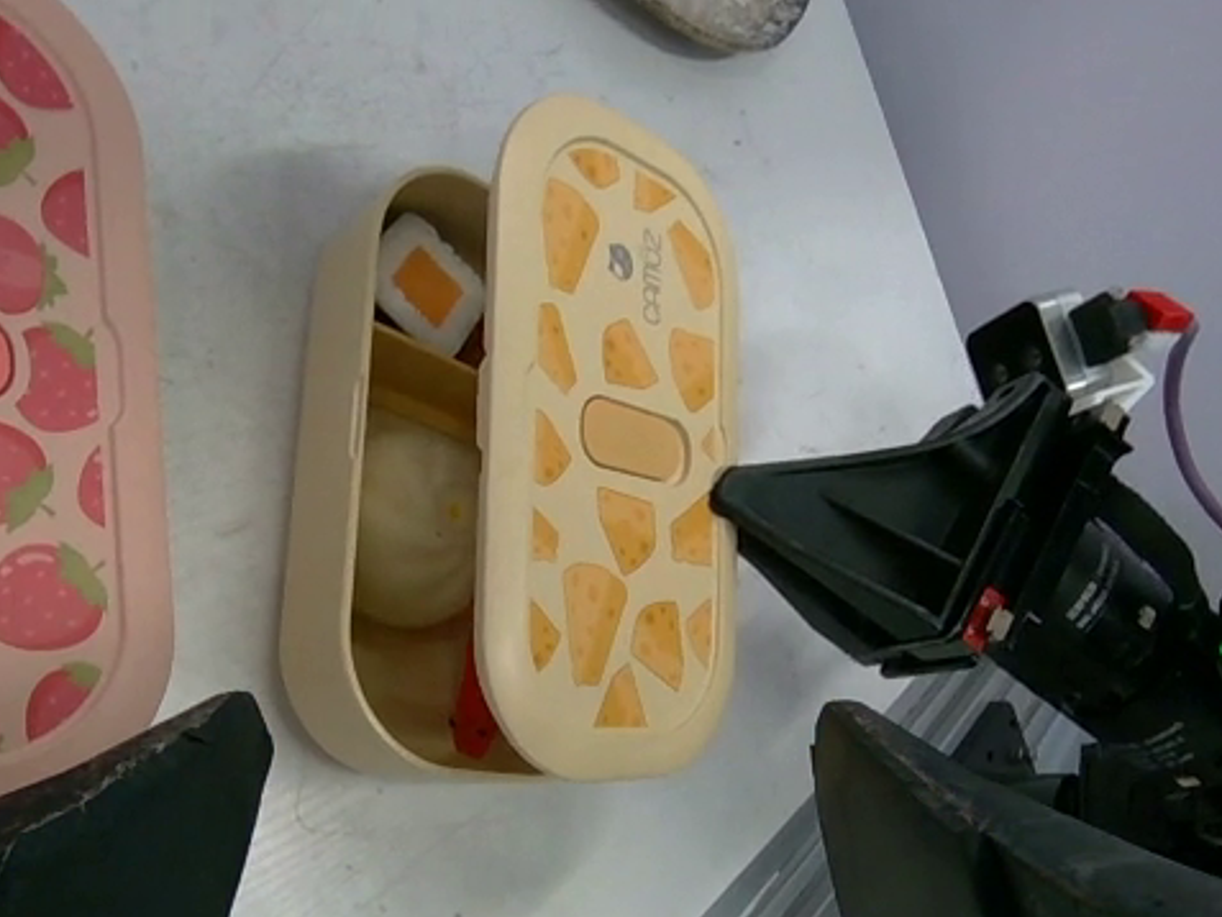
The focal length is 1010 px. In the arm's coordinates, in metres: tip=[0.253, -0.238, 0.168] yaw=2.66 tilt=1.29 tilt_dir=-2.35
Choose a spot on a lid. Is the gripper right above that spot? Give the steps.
Lid: pixel (608, 380)
Going straight down, the gripper lands at: (123, 793)
Error right in the picture ≈ 0.080 m
Error up in the picture ≈ 0.111 m
Picture right, in the arm's axes = (cos(yaw), sin(yaw)) = (cos(2.66), sin(2.66)) = (-0.886, 0.463)
Picture up, in the arm's axes = (-sin(yaw), cos(yaw)) = (-0.463, -0.886)
Move = error right × picture right + error up × picture up = 0.080 × (-0.886, 0.463) + 0.111 × (-0.463, -0.886) = (-0.122, -0.061) m
Target = tip + move = (0.253, -0.238) + (-0.122, -0.061) = (0.131, -0.299) m
Distance to move = √((-0.122)² + (-0.061)²) = 0.136 m
Lined up (within 0.02 m)? 0.136 ≥ 0.02, so no
